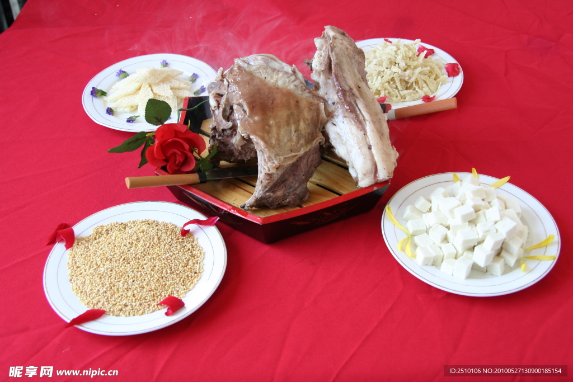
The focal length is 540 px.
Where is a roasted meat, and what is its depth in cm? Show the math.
Position in the image: (351, 108)
Endpoints: (325, 28), (375, 183)
Span in the image = √((375 - 325)² + (183 - 28)²) = 163 px
True span ≈ 19.5 cm
Distance from the camera = focal length × true span / span in the image = 540 × 19.5 / 163 = 64.6 cm
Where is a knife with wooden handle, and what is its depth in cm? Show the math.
Position in the image: (191, 177)
Endpoints: (125, 184), (257, 170)
Span in the image = √((257 - 125)² + (184 - 170)²) = 133 px
True span ≈ 15.9 cm
Distance from the camera = focal length × true span / span in the image = 540 × 15.9 / 133 = 64.6 cm
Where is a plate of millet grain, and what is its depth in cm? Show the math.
Position in the image: (135, 267)
Endpoints: (45, 289), (224, 244)
Span in the image = √((224 - 45)² + (289 - 244)²) = 185 px
True span ≈ 21.1 cm
Distance from the camera = focal length × true span / span in the image = 540 × 21.1 / 185 = 61.6 cm
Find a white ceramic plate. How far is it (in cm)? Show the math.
Position in the image: (159, 316)
Endpoints: (47, 296), (224, 243)
Span in the image = √((224 - 47)² + (296 - 243)²) = 185 px
True span ≈ 20.9 cm
Distance from the camera = focal length × true span / span in the image = 540 × 20.9 / 185 = 61.0 cm
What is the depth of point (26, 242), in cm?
67.7
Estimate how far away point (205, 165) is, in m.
0.68
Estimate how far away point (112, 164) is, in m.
0.79
